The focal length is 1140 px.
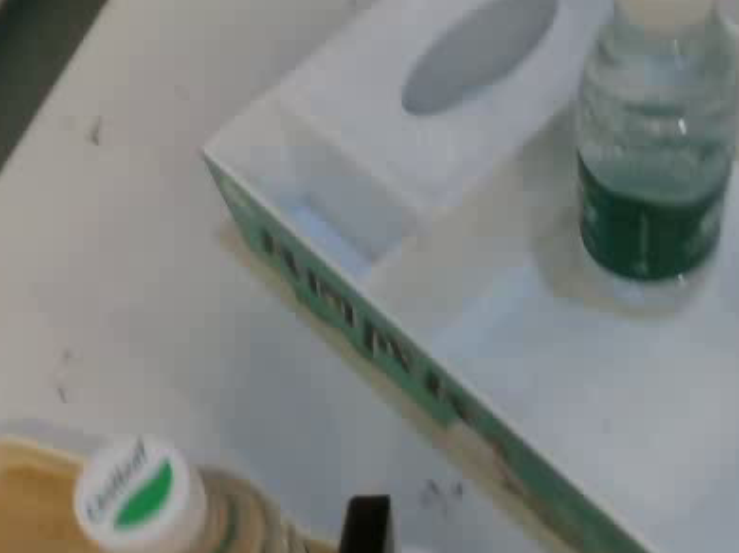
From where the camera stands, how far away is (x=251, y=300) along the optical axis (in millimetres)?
563

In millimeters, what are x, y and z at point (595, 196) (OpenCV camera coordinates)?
(90, -32, 451)

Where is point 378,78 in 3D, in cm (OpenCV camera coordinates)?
(0.4, -8.8, 51.6)

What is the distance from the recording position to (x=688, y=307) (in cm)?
51.2

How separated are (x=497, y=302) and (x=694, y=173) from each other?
136 millimetres

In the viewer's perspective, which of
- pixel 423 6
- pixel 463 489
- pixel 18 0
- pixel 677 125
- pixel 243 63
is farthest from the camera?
pixel 18 0

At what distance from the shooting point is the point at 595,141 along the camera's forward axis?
1.398ft

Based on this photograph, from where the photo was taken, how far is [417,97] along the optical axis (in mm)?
520

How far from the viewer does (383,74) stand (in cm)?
51.7

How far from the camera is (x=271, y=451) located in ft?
1.700

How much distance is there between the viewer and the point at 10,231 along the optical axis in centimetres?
61.6

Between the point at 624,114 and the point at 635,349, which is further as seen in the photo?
the point at 635,349

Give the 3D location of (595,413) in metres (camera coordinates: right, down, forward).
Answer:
(0.099, 0.060, 0.494)

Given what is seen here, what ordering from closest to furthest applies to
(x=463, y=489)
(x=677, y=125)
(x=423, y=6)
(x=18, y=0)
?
(x=677, y=125)
(x=463, y=489)
(x=423, y=6)
(x=18, y=0)

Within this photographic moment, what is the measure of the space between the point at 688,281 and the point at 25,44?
1.908 ft

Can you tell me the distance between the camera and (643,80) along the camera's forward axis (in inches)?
15.33

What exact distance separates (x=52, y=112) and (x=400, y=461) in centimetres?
29.8

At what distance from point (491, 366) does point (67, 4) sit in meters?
0.559

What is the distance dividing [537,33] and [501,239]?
0.332ft

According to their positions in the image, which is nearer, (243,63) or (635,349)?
(635,349)

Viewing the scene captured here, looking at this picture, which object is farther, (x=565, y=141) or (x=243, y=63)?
(x=243, y=63)

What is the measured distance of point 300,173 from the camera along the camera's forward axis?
553mm

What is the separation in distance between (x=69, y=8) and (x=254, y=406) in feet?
1.677
